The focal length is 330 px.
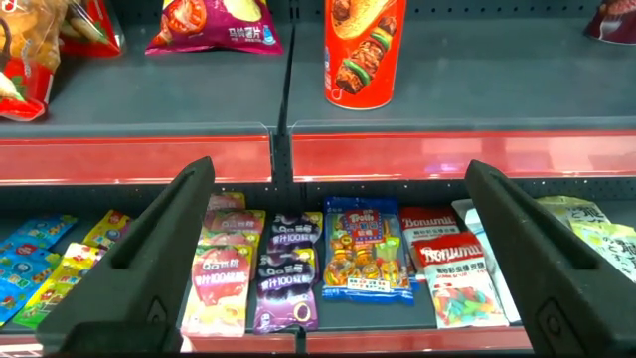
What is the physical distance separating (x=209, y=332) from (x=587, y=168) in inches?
22.02

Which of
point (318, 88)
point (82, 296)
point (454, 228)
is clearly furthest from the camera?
point (454, 228)

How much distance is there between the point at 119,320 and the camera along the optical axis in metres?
0.062

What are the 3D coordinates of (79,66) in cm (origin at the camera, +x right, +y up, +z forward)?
(-28.5, 14.0, 37.9)

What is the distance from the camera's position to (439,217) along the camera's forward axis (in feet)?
2.334

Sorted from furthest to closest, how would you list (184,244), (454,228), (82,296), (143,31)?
(454,228) → (143,31) → (184,244) → (82,296)

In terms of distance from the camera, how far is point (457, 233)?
2.166ft

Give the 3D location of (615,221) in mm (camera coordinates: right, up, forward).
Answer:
(676, -84, 735)

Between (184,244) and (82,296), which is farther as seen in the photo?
(184,244)

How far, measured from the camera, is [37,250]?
679mm

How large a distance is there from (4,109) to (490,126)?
0.407 m

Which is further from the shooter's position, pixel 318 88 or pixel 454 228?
pixel 454 228

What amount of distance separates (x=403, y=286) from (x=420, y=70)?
39.0 cm

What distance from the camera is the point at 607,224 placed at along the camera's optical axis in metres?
0.693

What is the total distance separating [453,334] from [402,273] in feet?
0.418

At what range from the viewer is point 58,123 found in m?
0.276

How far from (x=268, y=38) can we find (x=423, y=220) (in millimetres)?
498

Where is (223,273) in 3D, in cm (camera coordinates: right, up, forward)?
(-17.6, -16.5, 59.3)

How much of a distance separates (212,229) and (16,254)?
0.416 meters

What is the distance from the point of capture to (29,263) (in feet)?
2.174

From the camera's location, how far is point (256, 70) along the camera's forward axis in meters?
0.358

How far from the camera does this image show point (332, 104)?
293 mm

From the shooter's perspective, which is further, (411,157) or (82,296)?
(411,157)
